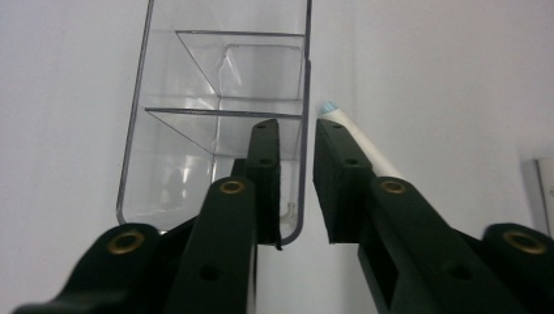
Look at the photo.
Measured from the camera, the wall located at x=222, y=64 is 21.1 centimetres away.
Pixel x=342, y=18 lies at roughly 21.1 centimetres from the camera.
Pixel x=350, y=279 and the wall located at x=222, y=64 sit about 17.5 centimetres from each other.
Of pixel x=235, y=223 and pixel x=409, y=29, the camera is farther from pixel x=409, y=29.
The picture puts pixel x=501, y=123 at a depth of 19.4 centimetres.
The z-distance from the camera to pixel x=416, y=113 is 19.8 centimetres.
